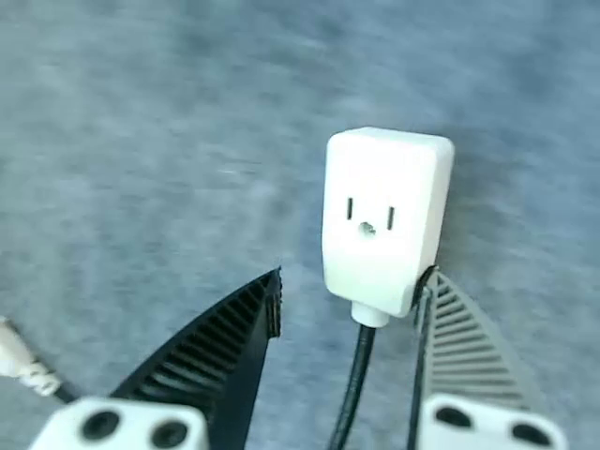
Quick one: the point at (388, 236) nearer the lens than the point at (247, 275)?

yep

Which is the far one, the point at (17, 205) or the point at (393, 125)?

the point at (17, 205)

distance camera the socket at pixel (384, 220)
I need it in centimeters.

11.0 cm

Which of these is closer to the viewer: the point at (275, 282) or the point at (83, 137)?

the point at (275, 282)

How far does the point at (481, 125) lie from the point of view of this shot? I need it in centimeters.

12.0 cm

